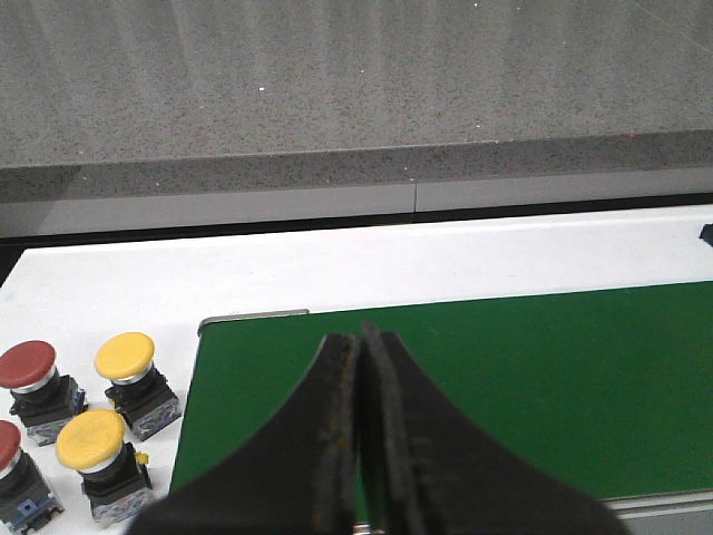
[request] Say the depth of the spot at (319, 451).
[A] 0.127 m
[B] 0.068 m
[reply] [B] 0.068 m
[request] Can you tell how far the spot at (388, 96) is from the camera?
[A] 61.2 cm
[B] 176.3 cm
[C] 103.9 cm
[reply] [A] 61.2 cm
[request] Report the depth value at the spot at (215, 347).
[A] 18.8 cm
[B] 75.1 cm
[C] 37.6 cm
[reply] [C] 37.6 cm
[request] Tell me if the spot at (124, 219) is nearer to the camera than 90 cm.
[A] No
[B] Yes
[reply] [B] Yes
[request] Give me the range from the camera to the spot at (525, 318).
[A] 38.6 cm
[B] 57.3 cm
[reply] [A] 38.6 cm
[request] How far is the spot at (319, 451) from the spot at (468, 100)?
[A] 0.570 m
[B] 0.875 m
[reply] [A] 0.570 m
